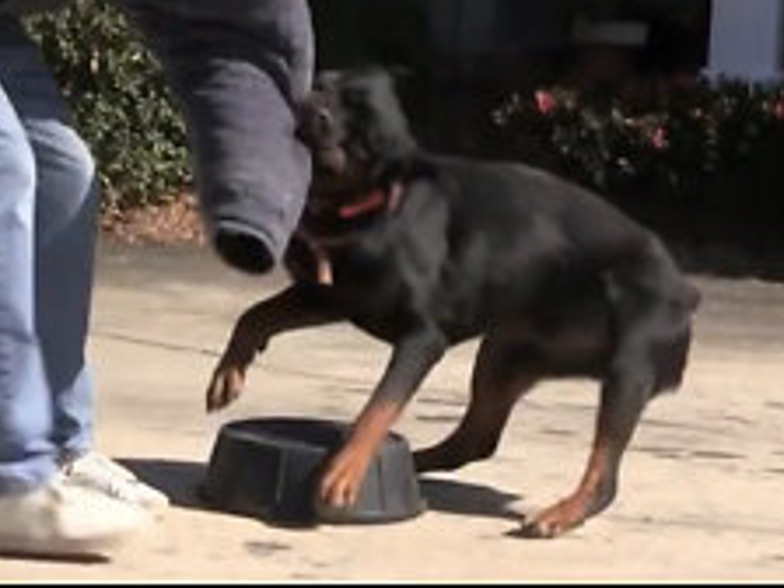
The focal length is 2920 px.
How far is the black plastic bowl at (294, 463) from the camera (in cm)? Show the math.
Edge pixels: (198, 481), (418, 481)
Actual size ≈ 39.1 cm
Size in the image = 418 - 198 = 220 px
Distance = focal length × actual size / size in the image = 2920 × 39.1 / 220 = 519.0 cm
